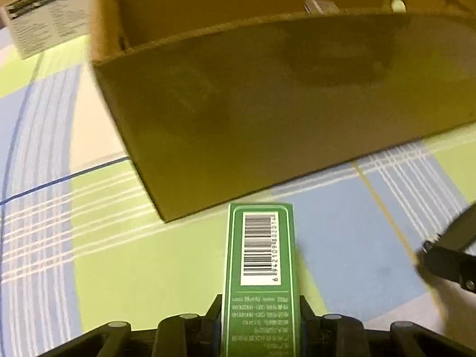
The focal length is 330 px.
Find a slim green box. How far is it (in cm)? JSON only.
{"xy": [260, 297], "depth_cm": 12.2}
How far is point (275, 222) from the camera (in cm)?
14.4
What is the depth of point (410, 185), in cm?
23.0
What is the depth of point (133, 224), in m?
0.209
